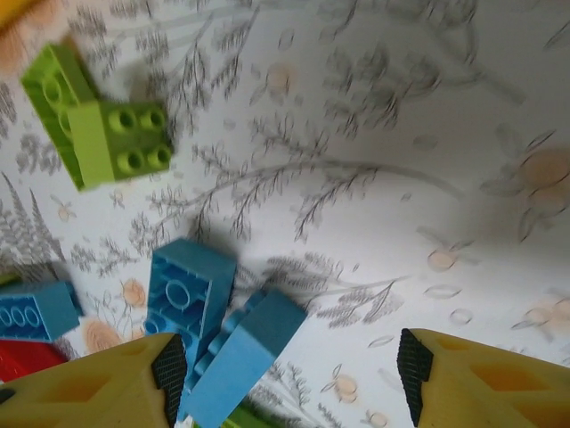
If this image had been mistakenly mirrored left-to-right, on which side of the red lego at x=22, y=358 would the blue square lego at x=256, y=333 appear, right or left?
left

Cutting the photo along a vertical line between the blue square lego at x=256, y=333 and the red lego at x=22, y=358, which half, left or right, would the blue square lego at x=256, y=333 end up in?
right

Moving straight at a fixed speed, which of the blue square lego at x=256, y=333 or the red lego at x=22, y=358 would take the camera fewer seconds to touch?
the blue square lego

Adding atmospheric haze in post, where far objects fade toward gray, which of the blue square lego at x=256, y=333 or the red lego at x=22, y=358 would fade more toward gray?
the red lego

